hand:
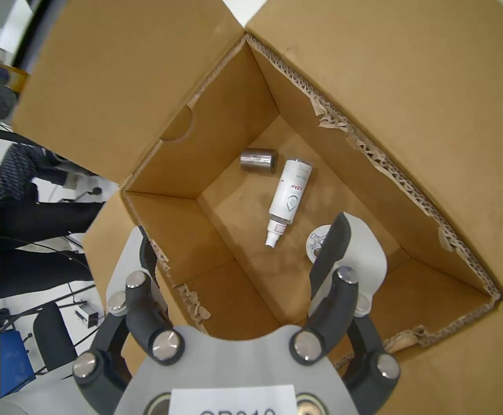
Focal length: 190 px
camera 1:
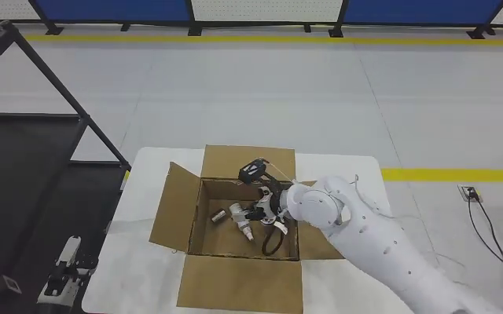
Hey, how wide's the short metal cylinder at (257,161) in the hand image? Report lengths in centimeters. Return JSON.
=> {"value_cm": 3.8}
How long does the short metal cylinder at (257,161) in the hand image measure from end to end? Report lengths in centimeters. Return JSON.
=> {"value_cm": 6.1}
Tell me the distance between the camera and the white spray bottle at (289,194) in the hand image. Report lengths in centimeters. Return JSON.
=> {"value_cm": 26.9}
